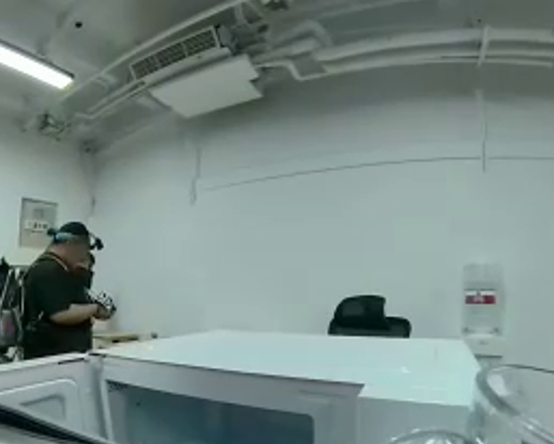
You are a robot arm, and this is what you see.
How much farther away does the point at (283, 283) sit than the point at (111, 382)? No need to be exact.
~235 cm

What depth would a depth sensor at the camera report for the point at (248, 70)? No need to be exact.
~273 cm

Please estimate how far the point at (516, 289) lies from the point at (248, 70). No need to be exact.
~262 cm

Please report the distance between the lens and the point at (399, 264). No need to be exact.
~230 cm

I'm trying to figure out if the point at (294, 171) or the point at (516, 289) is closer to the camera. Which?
the point at (516, 289)

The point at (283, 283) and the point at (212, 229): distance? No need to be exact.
~93 cm

